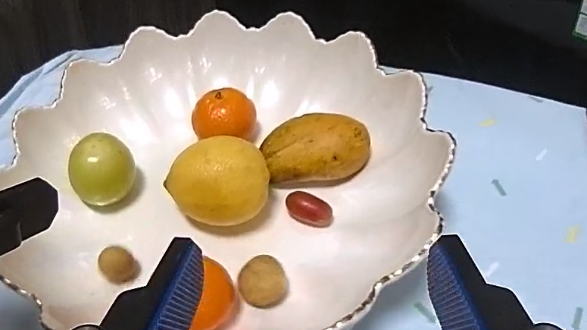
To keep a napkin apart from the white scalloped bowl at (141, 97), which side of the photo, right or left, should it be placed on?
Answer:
Right.
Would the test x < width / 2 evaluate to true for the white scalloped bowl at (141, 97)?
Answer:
Yes.
